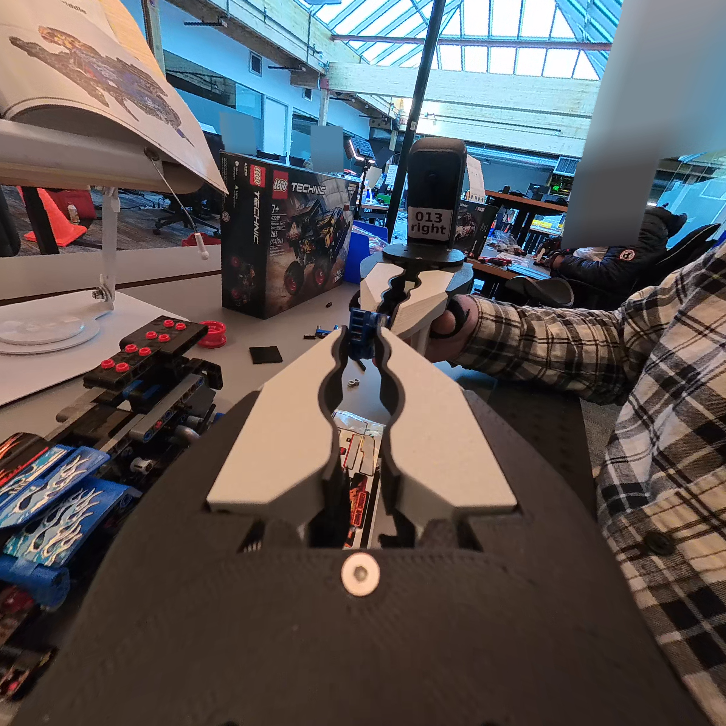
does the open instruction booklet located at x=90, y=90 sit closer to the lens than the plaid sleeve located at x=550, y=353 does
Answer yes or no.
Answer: yes
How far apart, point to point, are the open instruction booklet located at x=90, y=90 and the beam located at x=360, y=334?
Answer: Estimated: 0.29 meters.
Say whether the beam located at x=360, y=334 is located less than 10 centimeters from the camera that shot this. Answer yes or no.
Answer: no
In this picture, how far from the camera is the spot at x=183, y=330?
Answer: Depth: 0.20 meters.
